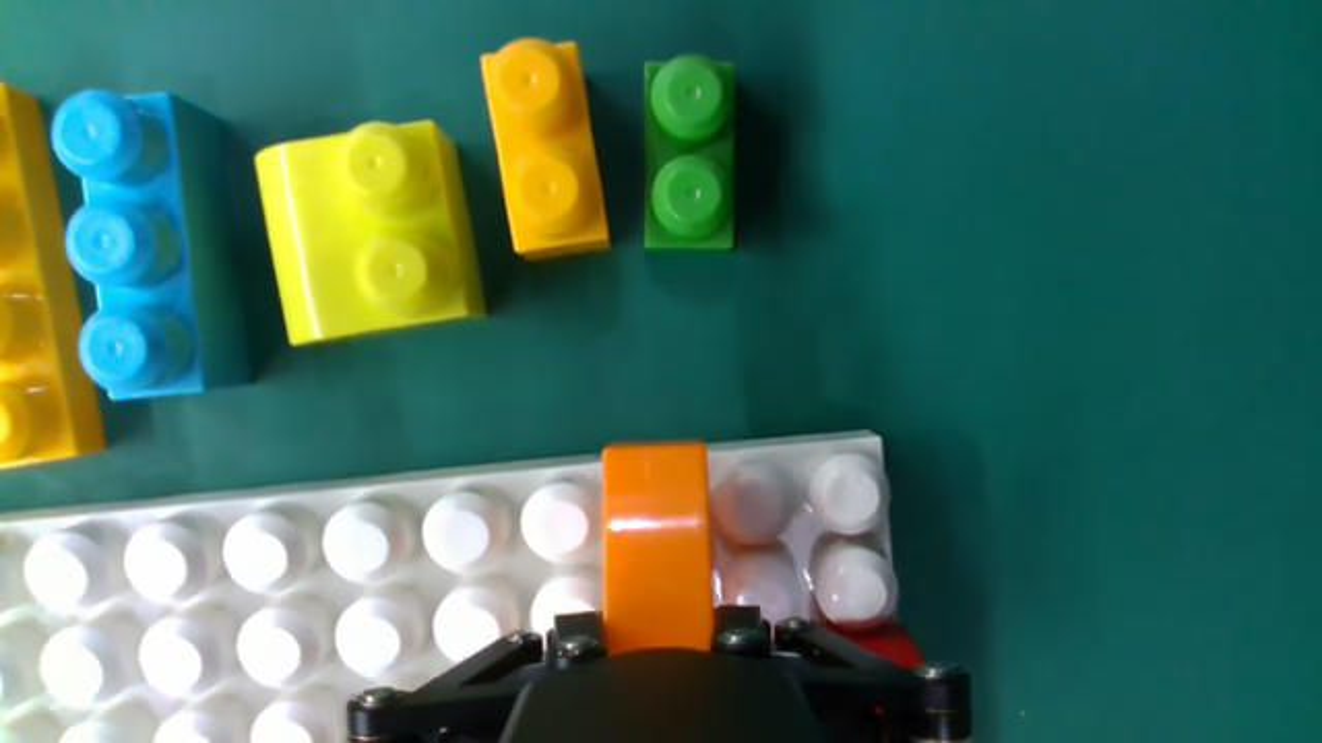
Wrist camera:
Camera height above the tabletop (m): 0.34
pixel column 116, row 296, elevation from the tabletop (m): 0.05
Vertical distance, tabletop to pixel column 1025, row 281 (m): 0.00
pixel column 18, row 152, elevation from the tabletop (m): 0.02
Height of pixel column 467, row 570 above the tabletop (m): 0.04
